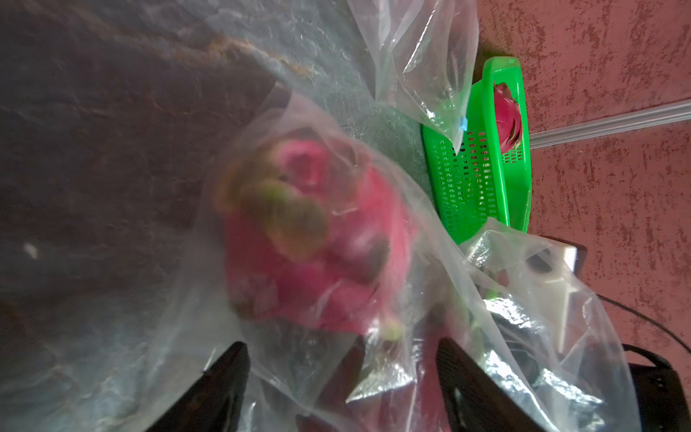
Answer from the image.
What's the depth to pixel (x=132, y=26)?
115 millimeters

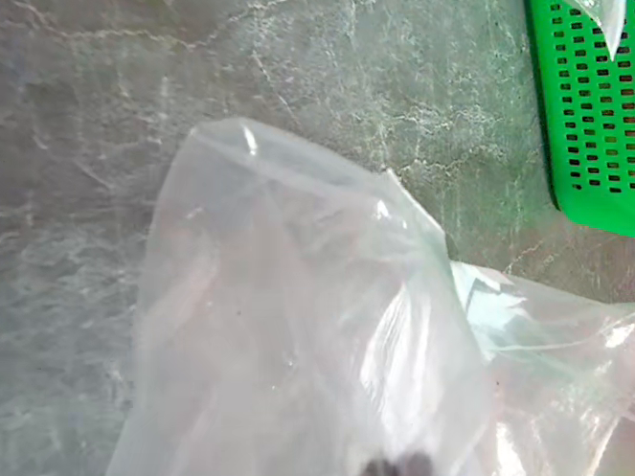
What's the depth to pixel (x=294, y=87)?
194 millimeters

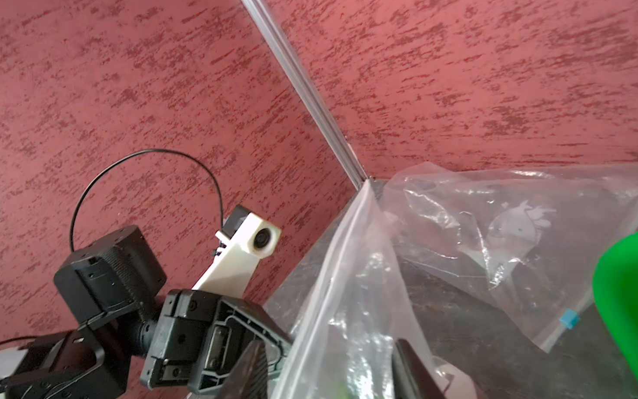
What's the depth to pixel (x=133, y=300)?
262 millimeters

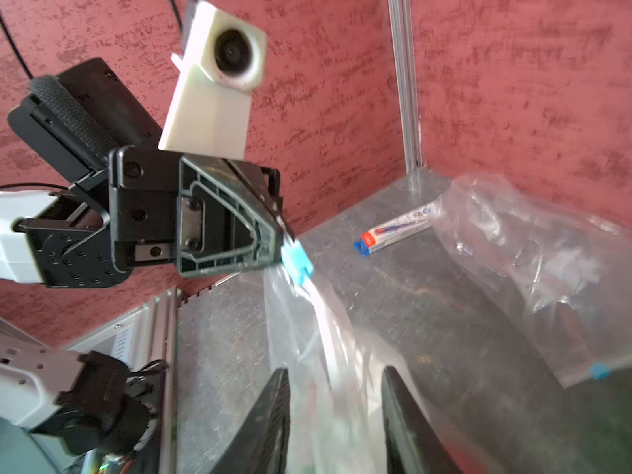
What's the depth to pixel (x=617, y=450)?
248 millimeters

